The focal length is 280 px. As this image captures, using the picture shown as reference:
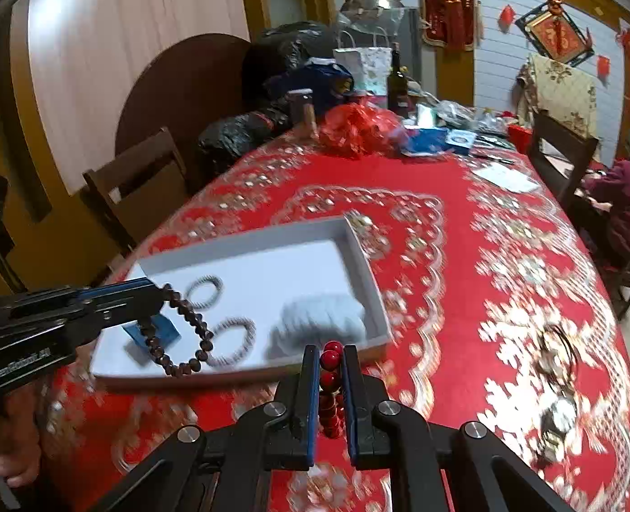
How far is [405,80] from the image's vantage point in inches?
31.20

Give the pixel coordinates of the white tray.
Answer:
(369, 274)

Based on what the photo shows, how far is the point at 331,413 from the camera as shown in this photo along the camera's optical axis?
11.4 cm

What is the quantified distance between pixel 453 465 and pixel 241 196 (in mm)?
597

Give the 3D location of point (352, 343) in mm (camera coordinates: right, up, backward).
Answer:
(34, -78, -240)

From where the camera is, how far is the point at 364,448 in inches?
2.40

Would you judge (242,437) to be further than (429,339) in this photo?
No

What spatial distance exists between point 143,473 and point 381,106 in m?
1.054

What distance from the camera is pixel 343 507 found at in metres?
0.144

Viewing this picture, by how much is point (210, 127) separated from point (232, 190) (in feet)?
1.545

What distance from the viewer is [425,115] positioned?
0.826 m

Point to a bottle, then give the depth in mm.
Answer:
[397,82], 799 mm

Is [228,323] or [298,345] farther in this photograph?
[228,323]

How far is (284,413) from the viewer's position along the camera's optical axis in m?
0.073

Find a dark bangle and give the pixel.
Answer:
[559,351]

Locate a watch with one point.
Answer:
[557, 419]

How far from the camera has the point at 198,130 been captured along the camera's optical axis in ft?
3.670

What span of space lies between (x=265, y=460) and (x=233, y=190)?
0.626m

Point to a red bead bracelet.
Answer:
[332,377]

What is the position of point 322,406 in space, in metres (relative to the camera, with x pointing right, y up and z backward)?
(0.003, -0.067, -0.112)

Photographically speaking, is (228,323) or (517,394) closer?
(517,394)

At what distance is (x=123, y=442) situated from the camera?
0.192 meters
